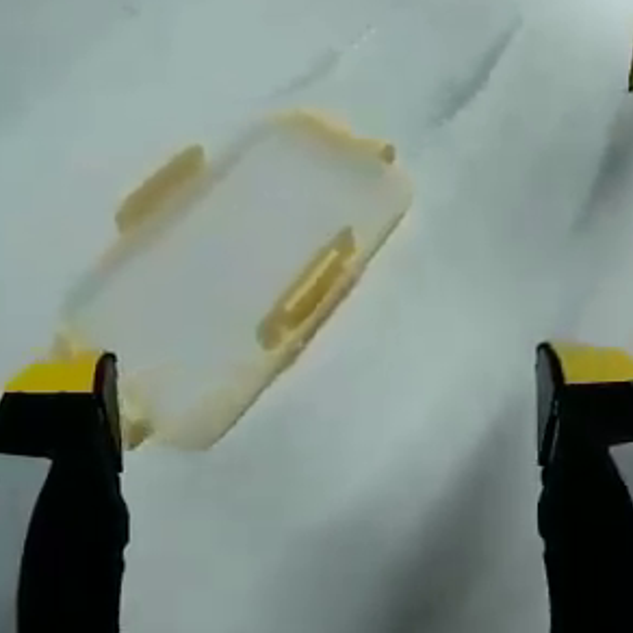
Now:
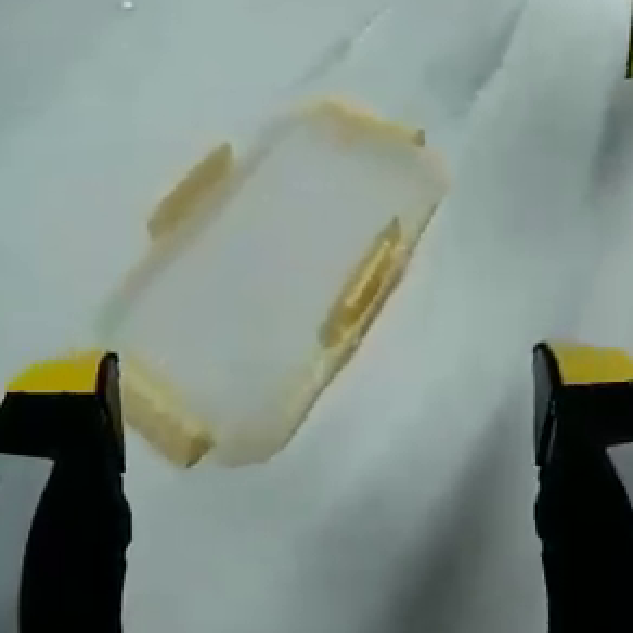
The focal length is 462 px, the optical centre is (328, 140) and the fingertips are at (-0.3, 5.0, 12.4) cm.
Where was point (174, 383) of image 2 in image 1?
[128, 371]
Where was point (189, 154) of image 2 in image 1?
[162, 154]
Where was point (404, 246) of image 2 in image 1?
[359, 256]
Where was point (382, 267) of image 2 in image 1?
[330, 275]
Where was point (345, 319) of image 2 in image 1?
[287, 322]
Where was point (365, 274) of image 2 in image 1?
[308, 281]
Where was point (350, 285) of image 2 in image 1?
[291, 290]
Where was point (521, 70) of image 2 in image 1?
[507, 91]
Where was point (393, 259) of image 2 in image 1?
[344, 268]
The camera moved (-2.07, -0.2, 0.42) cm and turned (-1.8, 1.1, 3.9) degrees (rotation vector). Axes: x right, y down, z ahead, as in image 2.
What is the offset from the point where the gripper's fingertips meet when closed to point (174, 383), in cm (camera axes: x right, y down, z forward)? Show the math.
Match in image 1: (128, 371)
Lens distortion: too large to triangulate
Depth ≈ 17.6 cm
Right of the camera ≈ -6.8 cm
Down from the camera ≈ 10.8 cm
From the fingertips = (right, down, depth) - fingertips = (-6.8, 10.8, 17.6) - (-0.3, 5.0, 12.4) = (-6.5, 5.8, 5.2) cm
Between the fingers? no
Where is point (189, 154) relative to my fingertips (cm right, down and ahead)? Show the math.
Match in image 1: (162, 154)
Lens distortion: too large to triangulate
Depth ≈ 27.7 cm
Right of the camera ≈ -8.6 cm
Down from the camera ≈ 0.9 cm
From the fingertips = (right, down, depth) - fingertips = (-8.6, 0.9, 27.7) - (-0.3, 5.0, 12.4) = (-8.3, -4.1, 15.3) cm
Between the fingers? no
